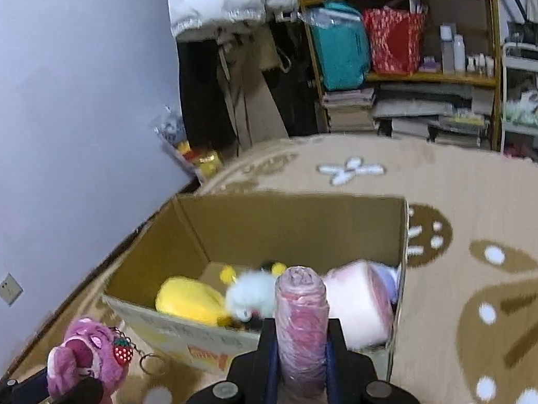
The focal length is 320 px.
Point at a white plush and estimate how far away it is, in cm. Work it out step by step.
Location: (249, 296)
Edges: (249, 319), (252, 270)
Size in the image = √((252 - 249)² + (319 - 270)²) = 49 px
True size ≈ 4.5 cm
Depth = focal length · true size / size in the image = 320 · 4.5 / 49 = 29.4 cm
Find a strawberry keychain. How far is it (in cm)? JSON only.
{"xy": [123, 351], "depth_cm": 18.3}
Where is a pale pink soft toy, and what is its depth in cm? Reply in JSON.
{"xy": [359, 301], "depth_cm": 18.6}
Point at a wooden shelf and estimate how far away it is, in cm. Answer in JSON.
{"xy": [433, 78], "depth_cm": 94.5}
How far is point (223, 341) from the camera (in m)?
0.21
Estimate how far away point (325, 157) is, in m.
0.57
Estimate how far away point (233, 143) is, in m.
1.21
